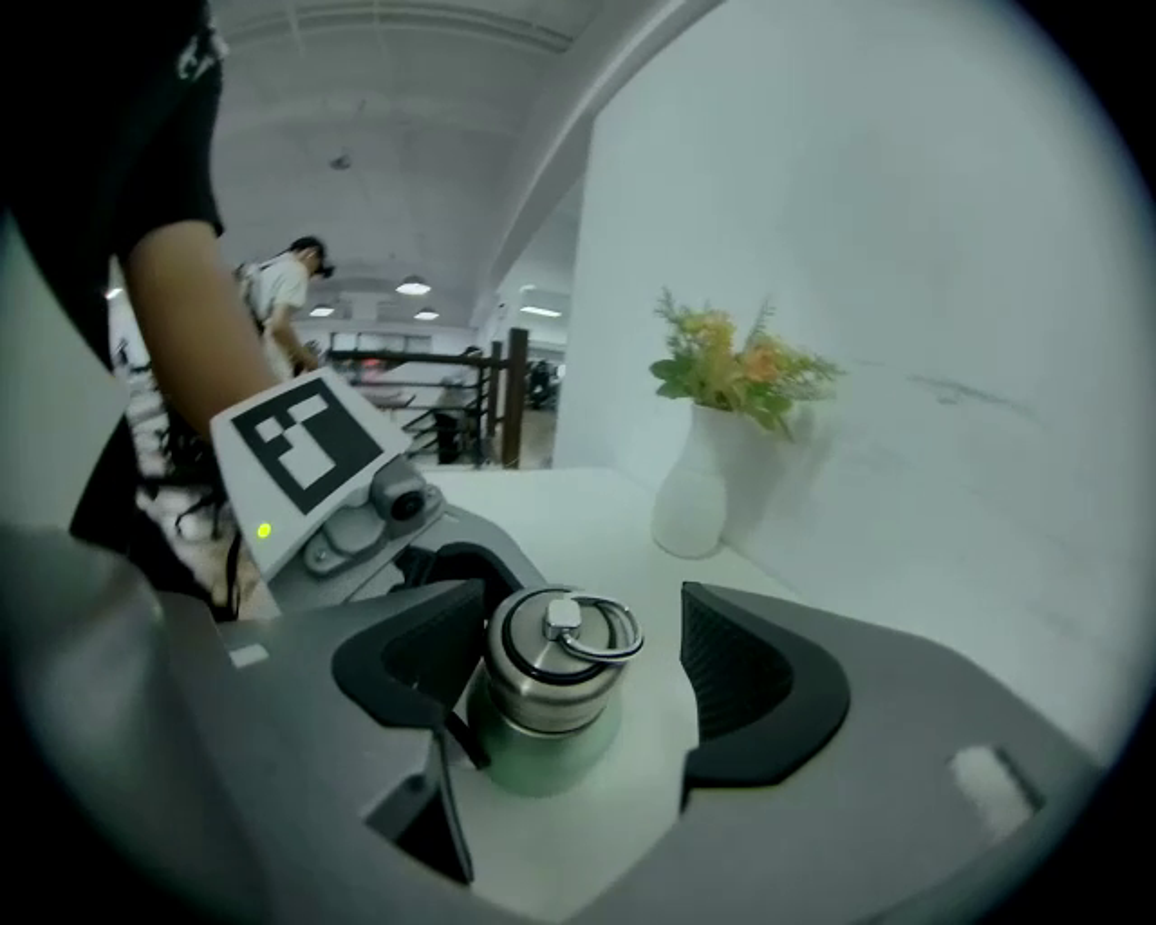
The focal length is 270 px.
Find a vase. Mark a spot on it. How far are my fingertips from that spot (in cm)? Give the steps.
Where the fingertips would meet: at (564, 581), depth ≈ 10.7 cm
Vase: at (689, 521), depth ≈ 33.4 cm
Forward = object depth - fingertip depth = 33.4 - 10.7 = 22.7 cm
Right of the fingertips ≈ 14.7 cm
Down from the fingertips ≈ 3.5 cm
Distance = √(forward² + right² + down²) = √(22.7² + 14.7² + 3.5²) = 27.3 cm
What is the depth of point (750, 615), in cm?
5.7
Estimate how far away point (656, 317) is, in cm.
52.3
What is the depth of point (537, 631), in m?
0.077
